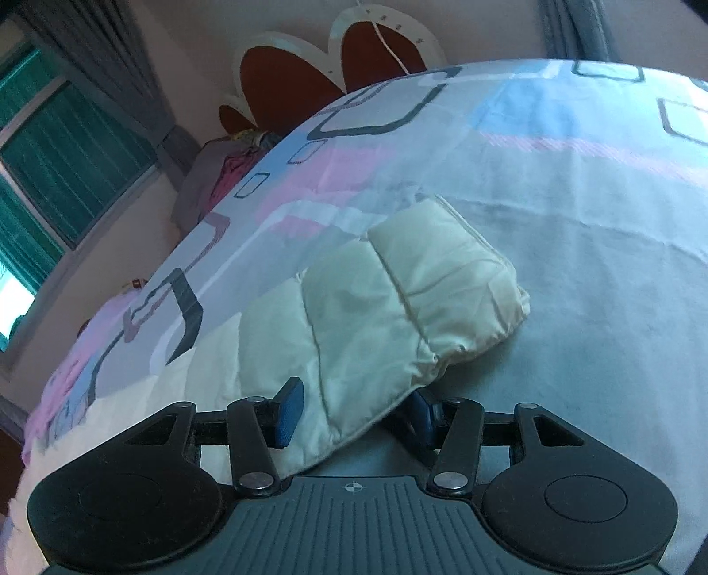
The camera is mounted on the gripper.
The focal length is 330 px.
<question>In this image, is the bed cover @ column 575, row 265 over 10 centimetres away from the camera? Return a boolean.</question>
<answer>True</answer>
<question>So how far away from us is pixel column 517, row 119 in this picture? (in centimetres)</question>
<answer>Roughly 26.0 centimetres.</answer>
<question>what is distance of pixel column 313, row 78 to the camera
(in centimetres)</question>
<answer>Estimated at 92.0 centimetres.</answer>
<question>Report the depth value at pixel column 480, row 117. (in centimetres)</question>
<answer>Its depth is about 29.0 centimetres.</answer>
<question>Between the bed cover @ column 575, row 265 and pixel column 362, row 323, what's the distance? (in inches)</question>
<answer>4.7 inches</answer>
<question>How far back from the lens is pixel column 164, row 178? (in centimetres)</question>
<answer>Roughly 146.9 centimetres.</answer>
